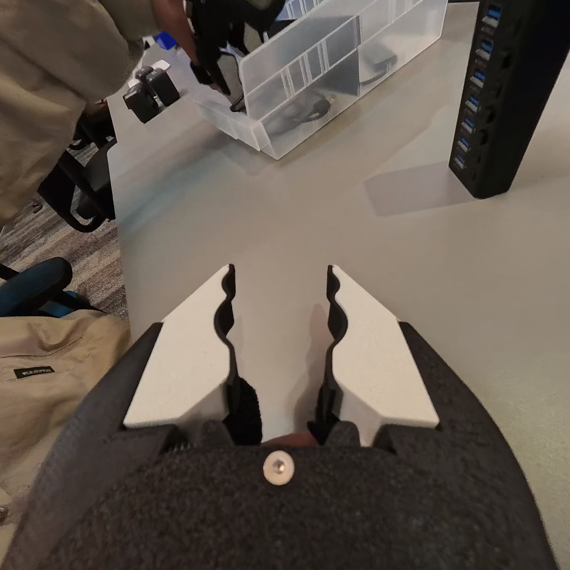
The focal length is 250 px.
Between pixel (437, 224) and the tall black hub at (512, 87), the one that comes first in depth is the tall black hub at (512, 87).
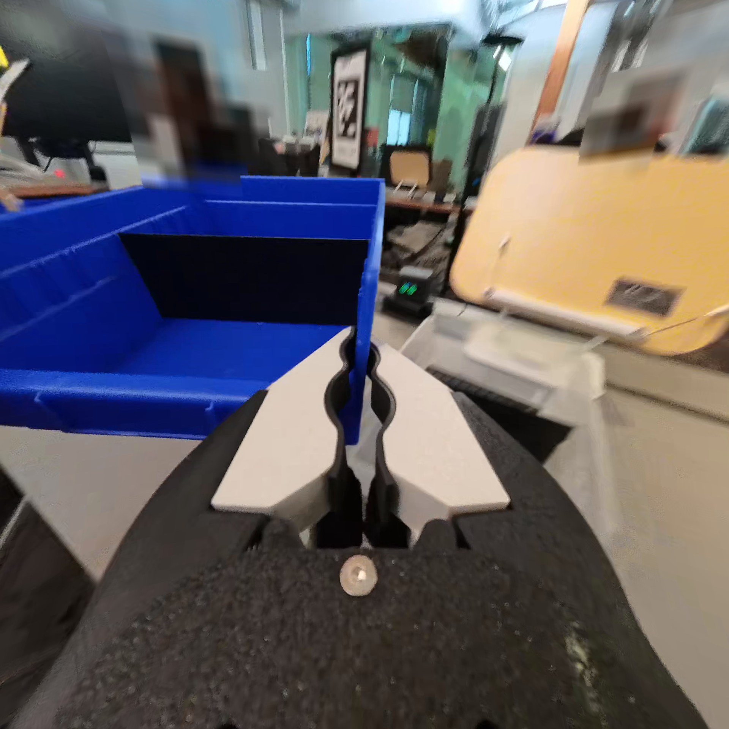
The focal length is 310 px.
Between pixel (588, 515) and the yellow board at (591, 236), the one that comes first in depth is pixel (588, 515).
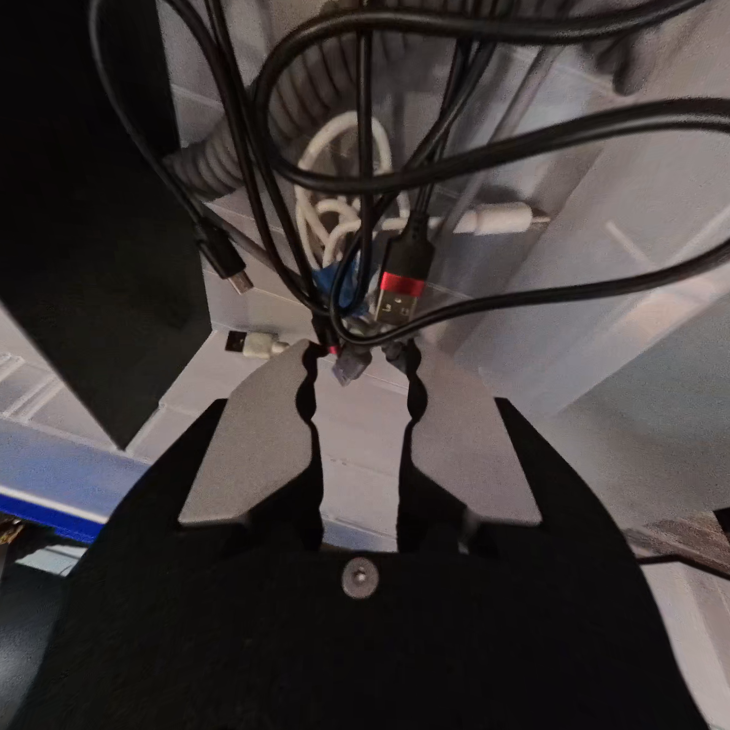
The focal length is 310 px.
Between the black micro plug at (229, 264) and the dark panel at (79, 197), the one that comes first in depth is the dark panel.
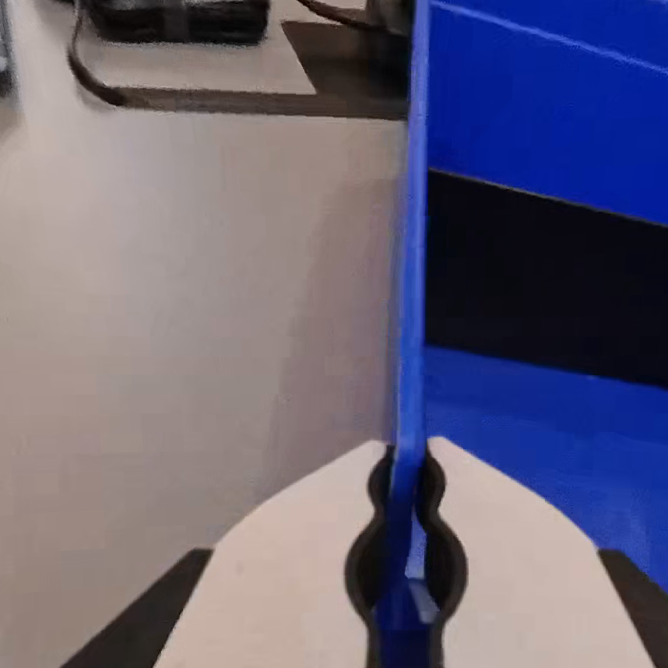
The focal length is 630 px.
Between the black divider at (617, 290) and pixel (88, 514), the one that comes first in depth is pixel (88, 514).
